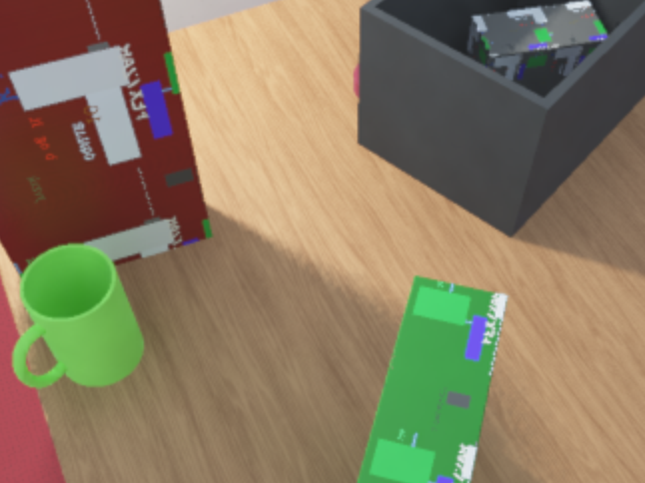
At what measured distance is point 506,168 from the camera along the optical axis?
2.474 ft

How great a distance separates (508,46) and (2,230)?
0.524m

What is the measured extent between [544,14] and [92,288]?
546 mm

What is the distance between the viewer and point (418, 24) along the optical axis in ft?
2.766

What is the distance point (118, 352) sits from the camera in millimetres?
694

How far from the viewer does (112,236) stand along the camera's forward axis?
0.767 metres

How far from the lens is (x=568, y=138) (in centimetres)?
77.5

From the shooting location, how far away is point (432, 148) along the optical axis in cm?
81.1

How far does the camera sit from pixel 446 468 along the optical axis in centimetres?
45.2

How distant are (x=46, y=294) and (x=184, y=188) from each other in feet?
0.504

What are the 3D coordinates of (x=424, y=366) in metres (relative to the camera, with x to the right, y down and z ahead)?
(0.062, 0.077, 0.493)

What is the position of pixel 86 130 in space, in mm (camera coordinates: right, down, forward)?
(-187, -86, 667)

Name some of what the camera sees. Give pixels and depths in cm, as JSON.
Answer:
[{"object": "mug", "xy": [86, 338], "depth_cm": 65.7}, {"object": "box", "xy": [424, 444], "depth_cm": 46.1}]

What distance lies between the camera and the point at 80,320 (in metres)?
0.637
